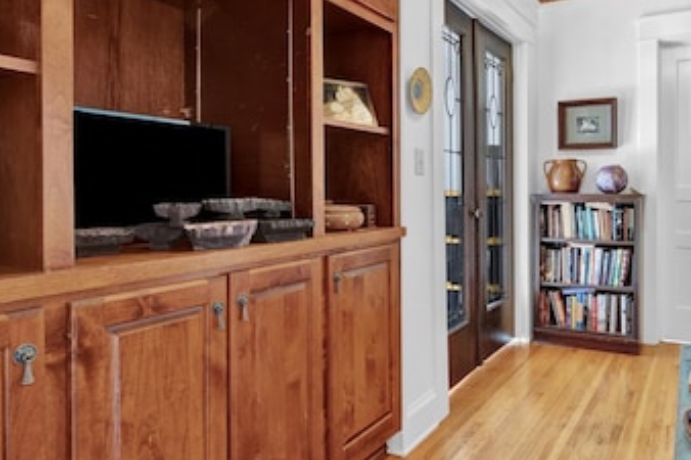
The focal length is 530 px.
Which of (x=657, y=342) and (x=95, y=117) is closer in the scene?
(x=95, y=117)

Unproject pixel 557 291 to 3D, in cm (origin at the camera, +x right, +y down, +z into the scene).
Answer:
(152, 44, 362)

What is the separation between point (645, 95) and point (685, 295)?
1465 mm

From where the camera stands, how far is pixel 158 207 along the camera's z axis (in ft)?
5.12

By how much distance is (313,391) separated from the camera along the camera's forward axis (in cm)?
185

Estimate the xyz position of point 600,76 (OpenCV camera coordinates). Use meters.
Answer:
(1.89, -1.14, 3.58)

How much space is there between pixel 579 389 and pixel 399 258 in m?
1.43

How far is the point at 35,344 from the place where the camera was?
3.91 feet

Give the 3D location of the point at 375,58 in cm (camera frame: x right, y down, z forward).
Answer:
(14, -72, 219)

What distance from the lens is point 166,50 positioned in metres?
1.95

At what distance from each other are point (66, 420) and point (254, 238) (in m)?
0.66

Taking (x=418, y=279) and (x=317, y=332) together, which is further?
(x=418, y=279)

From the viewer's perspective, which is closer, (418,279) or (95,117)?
(95,117)

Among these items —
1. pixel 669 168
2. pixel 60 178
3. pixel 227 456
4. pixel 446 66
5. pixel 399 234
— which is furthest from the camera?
pixel 669 168

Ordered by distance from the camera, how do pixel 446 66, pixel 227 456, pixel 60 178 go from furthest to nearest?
pixel 446 66
pixel 227 456
pixel 60 178

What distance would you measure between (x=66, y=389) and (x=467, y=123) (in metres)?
2.45

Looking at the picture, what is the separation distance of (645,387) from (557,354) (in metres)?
0.71

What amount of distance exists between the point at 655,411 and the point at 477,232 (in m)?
1.39

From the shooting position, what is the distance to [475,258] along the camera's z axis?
325cm

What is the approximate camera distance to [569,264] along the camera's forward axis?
3554 mm

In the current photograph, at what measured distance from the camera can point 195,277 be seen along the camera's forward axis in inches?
57.9

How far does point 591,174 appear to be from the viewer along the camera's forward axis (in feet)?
11.9

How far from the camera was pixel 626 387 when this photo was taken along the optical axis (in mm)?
2785
